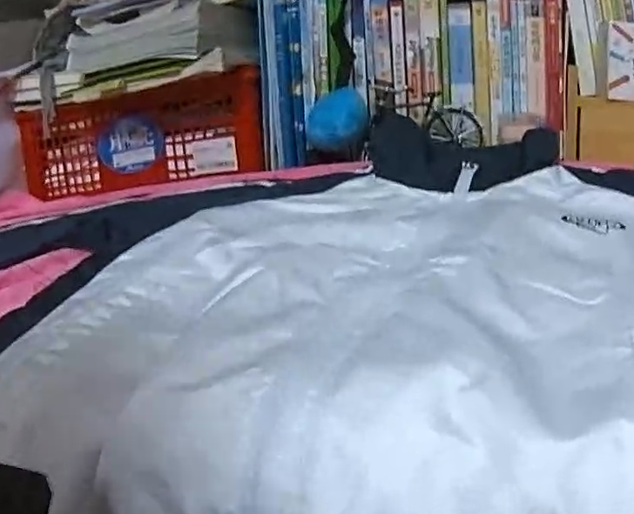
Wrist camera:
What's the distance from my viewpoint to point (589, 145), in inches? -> 27.1 inches.
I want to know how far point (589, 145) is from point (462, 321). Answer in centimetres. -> 49.6 centimetres.
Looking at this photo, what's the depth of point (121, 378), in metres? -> 0.269 metres.
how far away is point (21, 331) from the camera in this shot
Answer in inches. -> 13.9 inches.
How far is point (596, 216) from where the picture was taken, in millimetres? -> 445 millimetres.
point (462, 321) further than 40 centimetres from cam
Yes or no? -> No.
